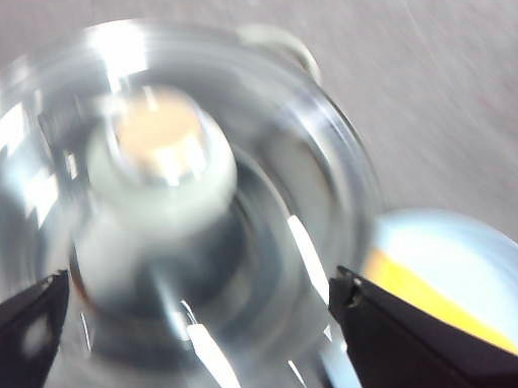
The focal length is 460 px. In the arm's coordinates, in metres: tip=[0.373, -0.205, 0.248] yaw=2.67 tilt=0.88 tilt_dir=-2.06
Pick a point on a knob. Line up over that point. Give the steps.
Knob: pixel (157, 164)
Going straight down, the gripper lands at: (198, 364)
Offset right in the image ≈ -0.017 m
Offset up in the image ≈ 0.063 m
Image right, in the arm's axes = (cos(yaw), sin(yaw)) = (cos(2.67), sin(2.67)) = (-0.891, 0.454)
Image up, in the arm's axes = (-sin(yaw), cos(yaw)) = (-0.454, -0.891)
Move = offset right · image right + offset up · image up = -0.017 · (-0.891, 0.454) + 0.063 · (-0.454, -0.891) = (-0.013, -0.064) m
Target = tip + move = (0.373, -0.205) + (-0.013, -0.064) = (0.360, -0.269) m
Length of the move = √((-0.013)² + (-0.064)²) = 0.065 m
Lined up before the move (within 0.02 m)? 0.065 ≥ 0.02, so no
